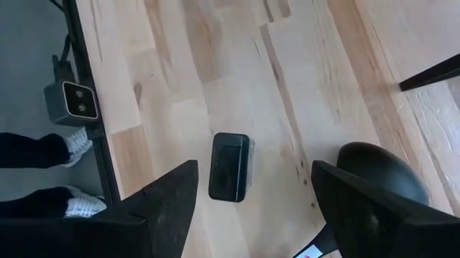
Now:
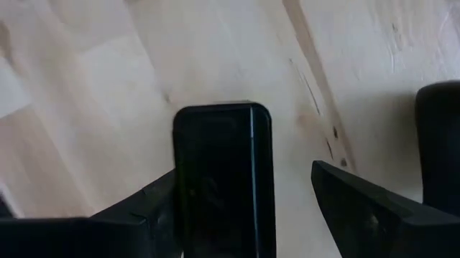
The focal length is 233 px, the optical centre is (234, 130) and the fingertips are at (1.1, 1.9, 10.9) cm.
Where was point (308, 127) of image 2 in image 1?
[286, 157]
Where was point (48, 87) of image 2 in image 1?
[153, 118]
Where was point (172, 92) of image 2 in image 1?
[215, 129]
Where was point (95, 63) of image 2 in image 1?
[179, 109]
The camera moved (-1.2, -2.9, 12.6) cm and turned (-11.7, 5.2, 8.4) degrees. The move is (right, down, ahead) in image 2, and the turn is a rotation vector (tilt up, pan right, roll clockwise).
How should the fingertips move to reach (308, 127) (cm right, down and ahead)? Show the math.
Match in image 1: (286, 157)
Lens distortion: small
Without the rotation = (286, 157) rotated by (11.7, -5.2, -8.4) degrees = (264, 103)
Parallax in x = 264 - 308 = -44 px
Pixels from centre = 264 - 234 = 30 px
Depth = (focal length * move right - pixels from centre * move ahead) / parallax = (233 * (-1.2) - 30 * 12.6) / (-44) = (-279.6 - 378) / (-44) = -657.6 / (-44) = 14.9 cm
Right of the camera = (x - centre x) * depth / focal length = (308 - 234) * 14.9 / 233 = 4.7 cm
Down from the camera = (y - centre y) * depth / focal length = (127 - 130) * 14.9 / 233 = -0.2 cm
Offset = (right, down, depth) - fingertips = (4.7, -0.2, 14.9) - (1.1, 1.9, 10.9) = (3.6, -2.1, 4.0) cm
Would the fingertips close on that exact spot? no
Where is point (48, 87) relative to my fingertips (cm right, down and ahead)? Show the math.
Match in image 1: (153, 118)
Lens distortion: small
Without the rotation = (153, 118) rotated by (11.7, -5.2, -8.4) degrees = (121, 82)
Parallax in x = 121 - 48 = 73 px
Pixels from centre = 121 - 234 = -113 px
Depth = (focal length * move right - pixels from centre * move ahead) / parallax = (233 * (-1.2) - (-113) * 12.6) / 73 = (-279.6 - (-1423.8)) / 73 = 1144.2 / 73 = 15.7 cm
Right of the camera = (x - centre x) * depth / focal length = (48 - 234) * 15.7 / 233 = -12.5 cm
Down from the camera = (y - centre y) * depth / focal length = (87 - 130) * 15.7 / 233 = -2.9 cm
Offset = (right, down, depth) - fingertips = (-12.5, -2.9, 15.7) - (1.1, 1.9, 10.9) = (-13.6, -4.8, 4.8) cm
Would the fingertips close on that exact spot? no
